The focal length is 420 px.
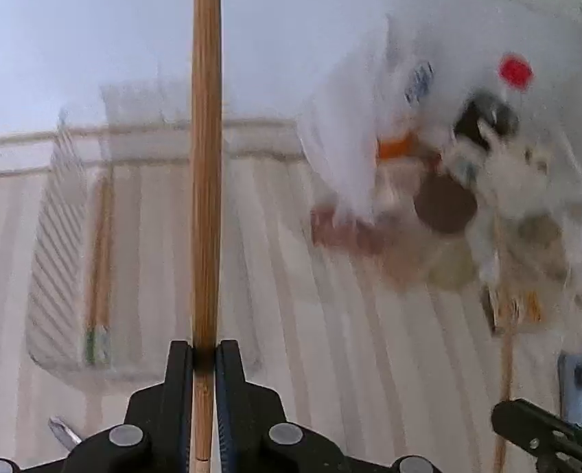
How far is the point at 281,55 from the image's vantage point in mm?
365

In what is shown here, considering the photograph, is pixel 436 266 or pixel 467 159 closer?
pixel 467 159

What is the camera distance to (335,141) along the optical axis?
35.1 centimetres

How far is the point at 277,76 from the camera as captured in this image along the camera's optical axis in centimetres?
38.3

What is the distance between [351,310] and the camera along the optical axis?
374mm

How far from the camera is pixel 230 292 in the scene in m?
0.359

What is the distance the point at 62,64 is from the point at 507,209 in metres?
0.404

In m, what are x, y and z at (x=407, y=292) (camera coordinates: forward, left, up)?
(0.399, -0.114, -0.053)

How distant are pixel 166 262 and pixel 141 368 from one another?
10.1 cm

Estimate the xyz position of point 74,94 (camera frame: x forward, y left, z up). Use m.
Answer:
(0.341, 0.196, 0.136)

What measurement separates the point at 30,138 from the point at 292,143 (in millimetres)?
277

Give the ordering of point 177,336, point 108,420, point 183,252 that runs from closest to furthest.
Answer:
point 108,420, point 177,336, point 183,252

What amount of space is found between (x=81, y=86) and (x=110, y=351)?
240 millimetres

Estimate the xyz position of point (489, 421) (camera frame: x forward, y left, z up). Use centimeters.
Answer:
(33.9, -19.4, -16.7)

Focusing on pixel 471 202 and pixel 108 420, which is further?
pixel 471 202

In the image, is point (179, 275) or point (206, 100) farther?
point (179, 275)

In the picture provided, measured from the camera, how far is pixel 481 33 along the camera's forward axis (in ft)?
1.236

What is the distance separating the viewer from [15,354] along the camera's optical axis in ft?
0.922

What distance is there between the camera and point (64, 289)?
324 millimetres

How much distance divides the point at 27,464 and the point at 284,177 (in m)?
0.364

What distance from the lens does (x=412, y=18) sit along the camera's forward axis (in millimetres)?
353

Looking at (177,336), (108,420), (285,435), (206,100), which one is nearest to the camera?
(285,435)

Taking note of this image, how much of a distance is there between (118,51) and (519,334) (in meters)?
0.483
